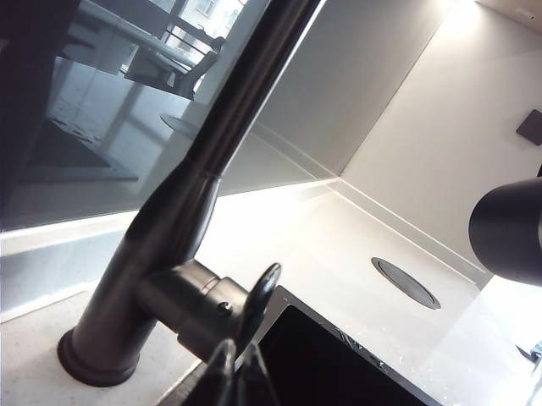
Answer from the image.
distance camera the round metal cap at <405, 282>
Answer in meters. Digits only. 0.825
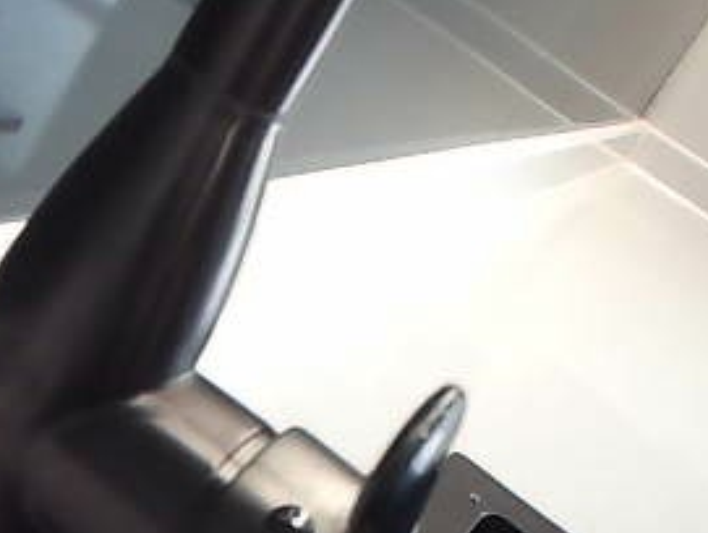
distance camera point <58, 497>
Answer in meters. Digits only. 0.216
